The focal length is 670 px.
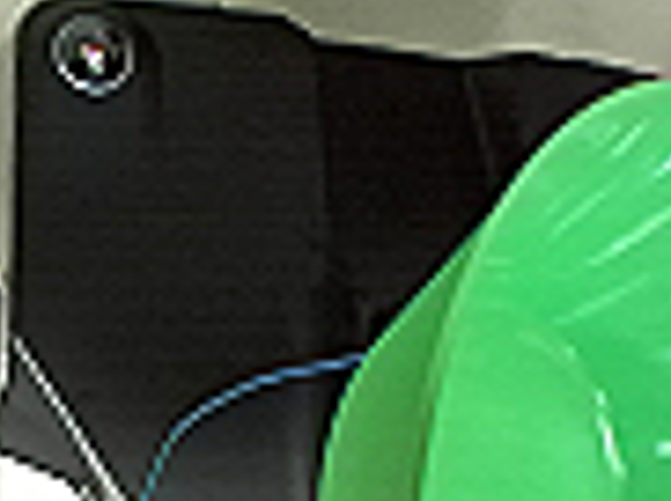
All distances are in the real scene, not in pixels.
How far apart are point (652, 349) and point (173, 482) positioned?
11.43 inches

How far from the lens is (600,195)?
192 millimetres

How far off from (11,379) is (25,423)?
0.035 meters

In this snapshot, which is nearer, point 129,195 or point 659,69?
point 129,195

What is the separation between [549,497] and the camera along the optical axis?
7.97 inches

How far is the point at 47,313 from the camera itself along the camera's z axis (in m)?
0.396

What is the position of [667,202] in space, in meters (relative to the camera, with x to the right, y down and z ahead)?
(0.088, -0.013, 0.195)

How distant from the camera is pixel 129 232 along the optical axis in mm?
432

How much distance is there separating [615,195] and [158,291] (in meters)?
0.305

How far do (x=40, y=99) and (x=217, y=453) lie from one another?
0.857ft

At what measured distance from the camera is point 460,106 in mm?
636

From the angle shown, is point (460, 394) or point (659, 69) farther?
point (659, 69)

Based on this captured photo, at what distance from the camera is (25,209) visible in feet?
1.343

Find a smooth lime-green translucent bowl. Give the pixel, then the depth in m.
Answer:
[659,349], 0.210 m

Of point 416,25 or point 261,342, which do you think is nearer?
point 261,342

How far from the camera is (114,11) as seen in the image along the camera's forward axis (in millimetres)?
460

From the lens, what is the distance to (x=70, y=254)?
0.413m

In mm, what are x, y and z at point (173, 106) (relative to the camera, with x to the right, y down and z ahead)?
(-116, -102, 468)
